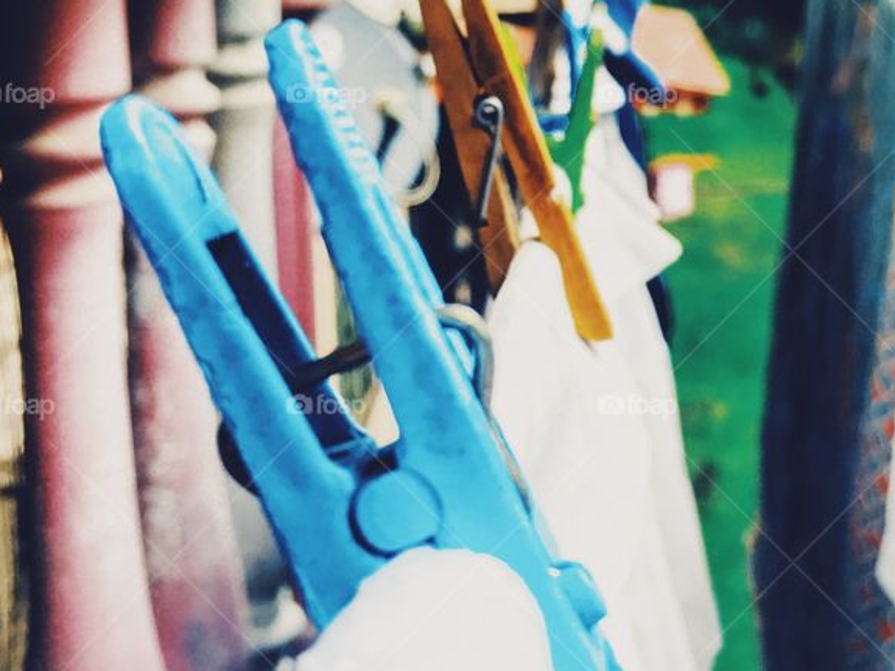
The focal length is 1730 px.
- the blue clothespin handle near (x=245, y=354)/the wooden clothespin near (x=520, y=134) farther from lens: the wooden clothespin
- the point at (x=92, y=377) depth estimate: 0.223 metres
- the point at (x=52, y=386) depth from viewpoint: 0.220 metres
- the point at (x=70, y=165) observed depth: 0.225 metres
